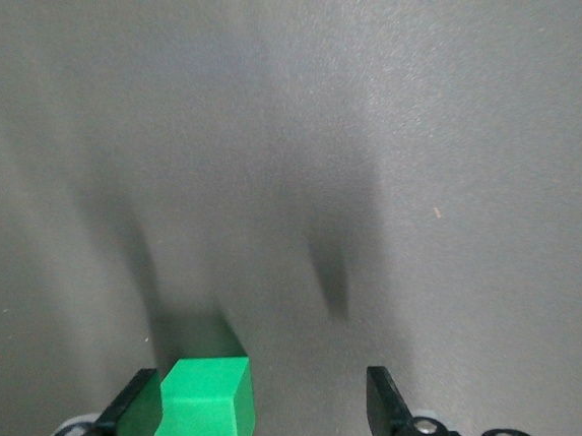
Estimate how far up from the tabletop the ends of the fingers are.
0.018 meters

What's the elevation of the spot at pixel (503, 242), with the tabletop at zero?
0.000 meters

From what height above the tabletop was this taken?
0.167 meters

